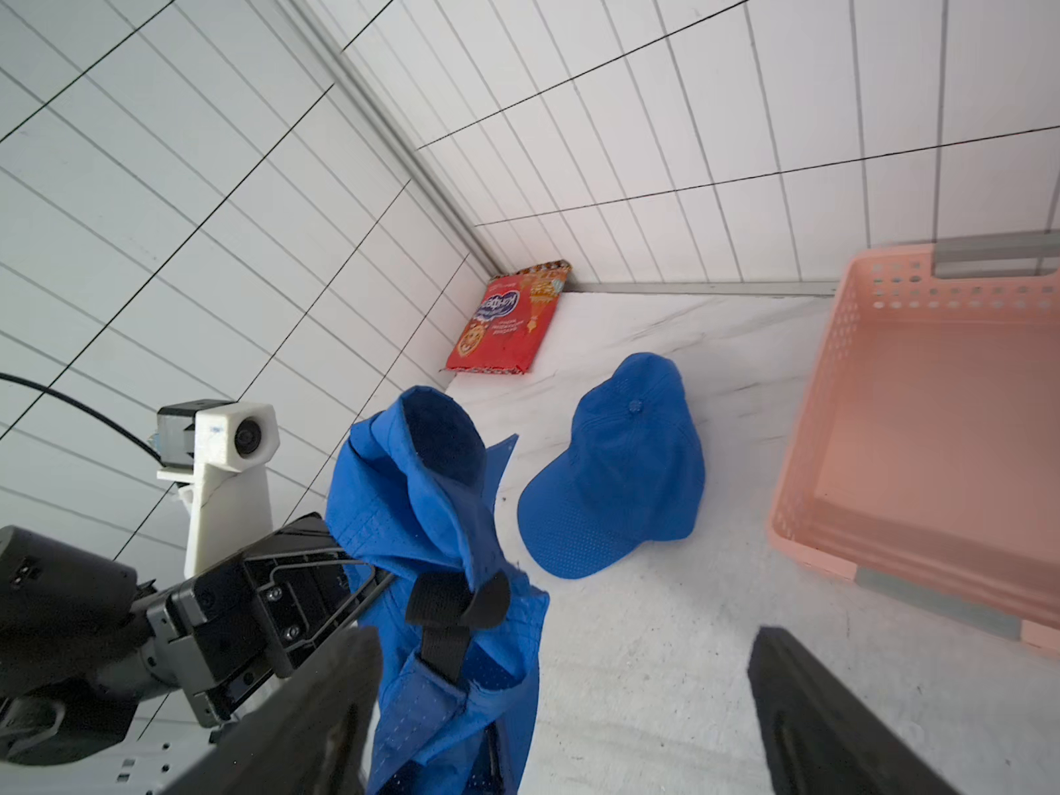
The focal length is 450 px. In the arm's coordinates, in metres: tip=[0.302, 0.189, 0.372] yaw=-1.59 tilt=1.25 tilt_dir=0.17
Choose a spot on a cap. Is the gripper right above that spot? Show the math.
Cap: pixel (426, 495)
Going straight down, the gripper lands at: (807, 783)
Gap right in the image ≈ -0.083 m
Gap up in the image ≈ 0.073 m
Image right, in the arm's axes = (cos(yaw), sin(yaw)) = (cos(-1.59), sin(-1.59)) = (-0.019, -1.000)
Image up, in the arm's axes = (-sin(yaw), cos(yaw)) = (1.000, -0.019)
Move = gap right × image right + gap up × image up = -0.083 × (-0.019, -1.000) + 0.073 × (1.000, -0.019) = (0.075, 0.082) m
Goal = tip + move = (0.302, 0.189) + (0.075, 0.082) = (0.377, 0.271) m
Length of the move = √(0.075² + 0.082²) = 0.111 m
Lined up (within 0.02 m)? 0.111 ≥ 0.02, so no
